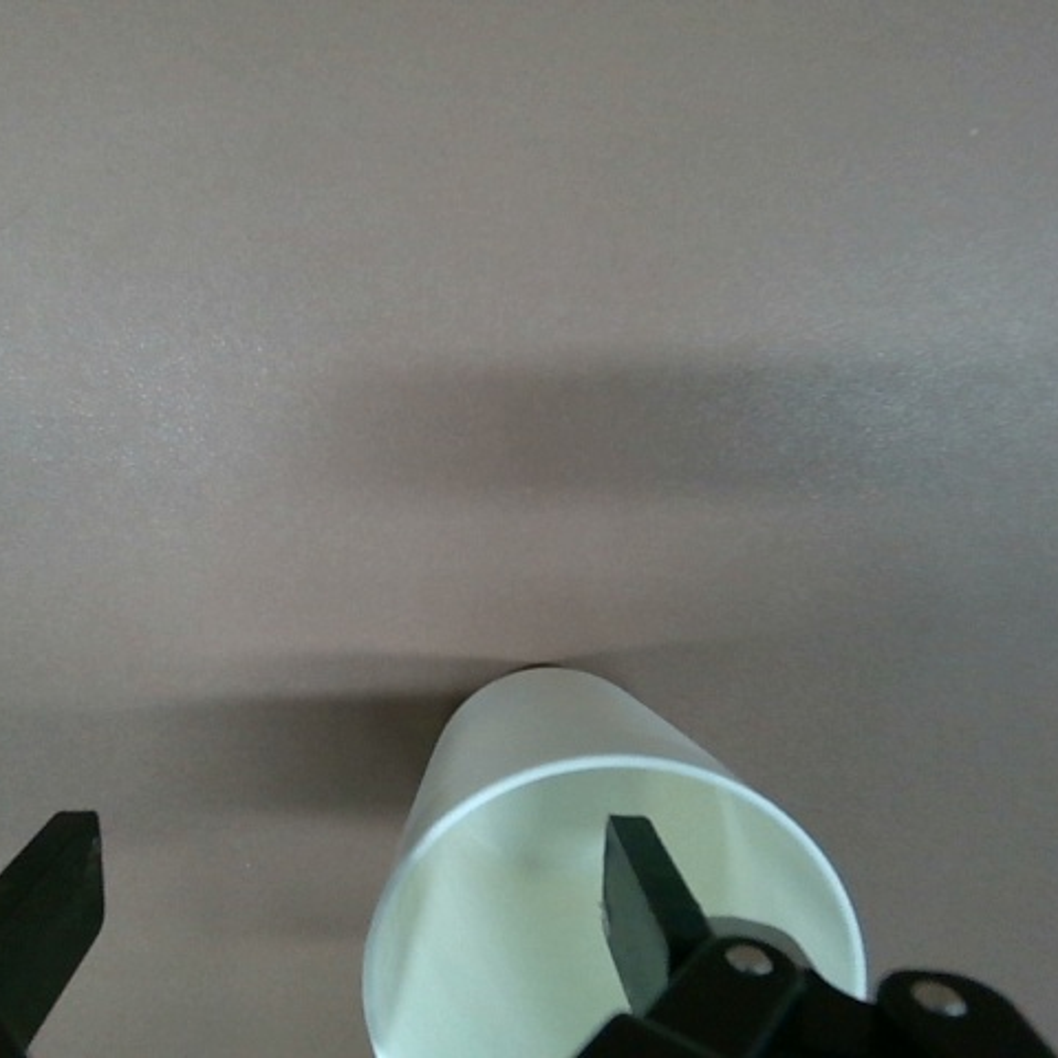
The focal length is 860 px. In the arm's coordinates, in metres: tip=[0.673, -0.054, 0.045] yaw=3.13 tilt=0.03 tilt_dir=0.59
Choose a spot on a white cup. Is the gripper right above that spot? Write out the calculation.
White cup: pixel (490, 964)
Spot straight below the gripper: (369, 765)
Offset right in the picture ≈ 0.027 m
Offset up in the picture ≈ -0.028 m
Picture right, in the arm's axes = (cos(yaw), sin(yaw)) = (cos(3.13), sin(3.13)) = (-1.000, 0.012)
Picture up, in the arm's axes = (-sin(yaw), cos(yaw)) = (-0.012, -1.000)
Move = offset right × picture right + offset up × picture up = 0.027 × (-1.000, 0.012) + (-0.028) × (-0.012, -1.000) = (-0.027, 0.028) m
Goal = tip + move = (0.673, -0.054) + (-0.027, 0.028) = (0.646, -0.026) m
Distance to move = √((-0.027)² + 0.028²) = 0.039 m
Lined up (within 0.02 m)? 0.039 ≥ 0.02, so no
